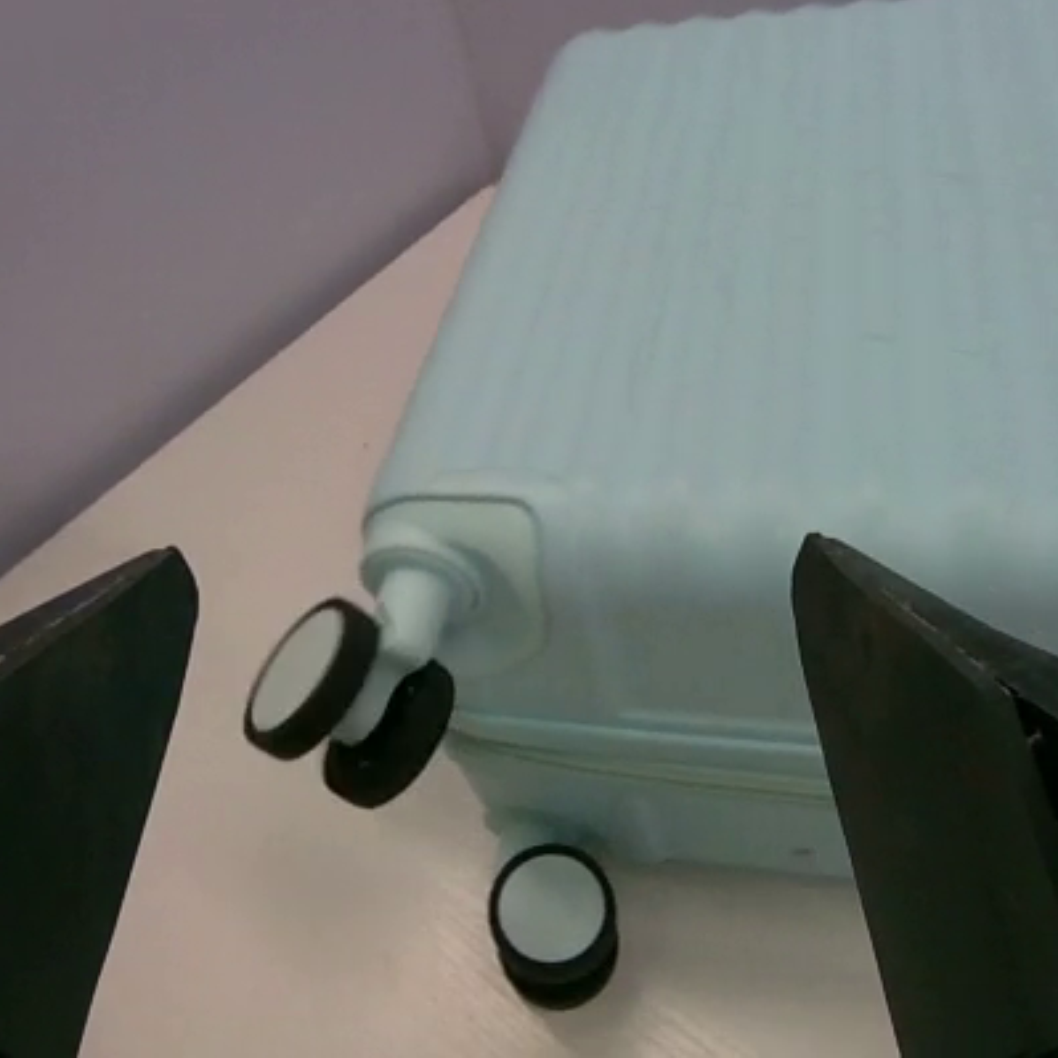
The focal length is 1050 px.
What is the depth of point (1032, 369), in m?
0.328
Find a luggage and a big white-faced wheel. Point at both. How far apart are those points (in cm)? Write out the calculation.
Luggage: pixel (979, 287), depth ≈ 36.1 cm
Big white-faced wheel: pixel (555, 900), depth ≈ 43.8 cm
Gap across the image ≈ 28.6 cm
Depth gap = 43.8 - 36.1 = 7.7 cm
Total distance = √(gap across the image² + depth gap²) = √(28.6² + 7.7²) = 29.6 cm
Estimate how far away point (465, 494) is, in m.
0.351
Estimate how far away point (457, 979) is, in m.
0.469
